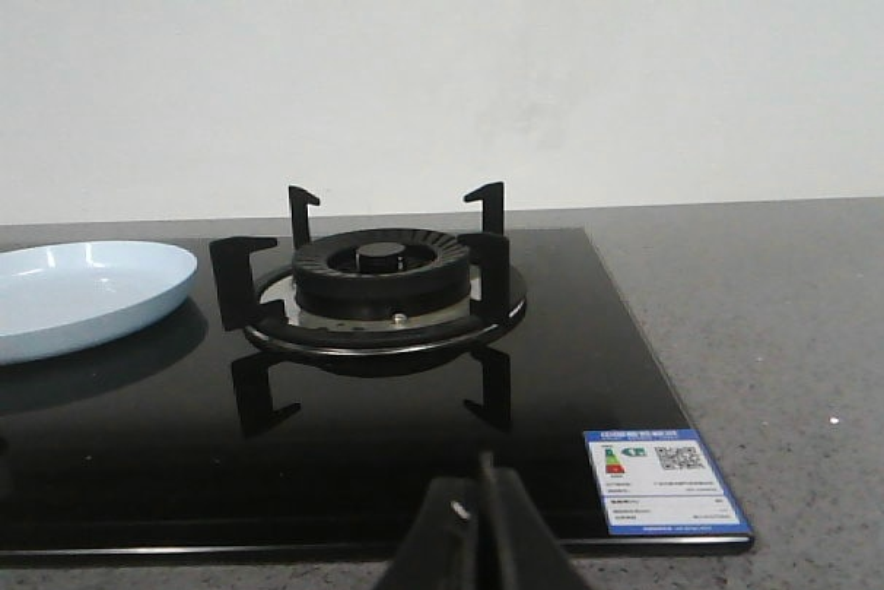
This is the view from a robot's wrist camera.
| blue-and-white sticker position in the image | (663,479) |
